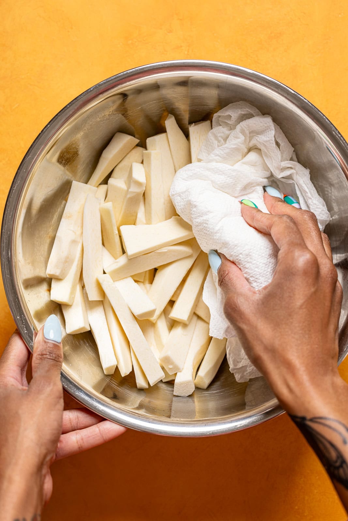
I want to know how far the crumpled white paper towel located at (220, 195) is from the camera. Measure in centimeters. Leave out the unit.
44.9
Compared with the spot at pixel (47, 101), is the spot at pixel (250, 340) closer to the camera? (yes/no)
Yes
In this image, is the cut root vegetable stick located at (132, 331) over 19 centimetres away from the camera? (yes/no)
Yes
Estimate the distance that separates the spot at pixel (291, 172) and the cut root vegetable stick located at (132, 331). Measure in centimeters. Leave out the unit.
19.1
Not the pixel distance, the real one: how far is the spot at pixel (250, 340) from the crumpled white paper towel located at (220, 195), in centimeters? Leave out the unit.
14.3
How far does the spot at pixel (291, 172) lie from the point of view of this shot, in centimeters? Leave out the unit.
45.7
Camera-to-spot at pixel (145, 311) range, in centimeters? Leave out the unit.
44.5
